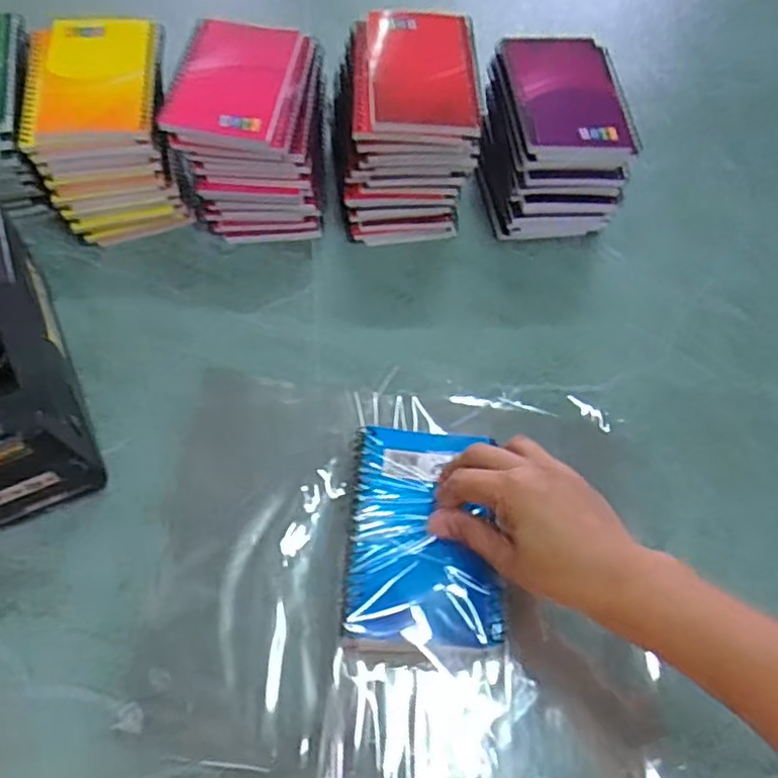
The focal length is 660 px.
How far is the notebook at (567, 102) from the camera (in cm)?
54.0
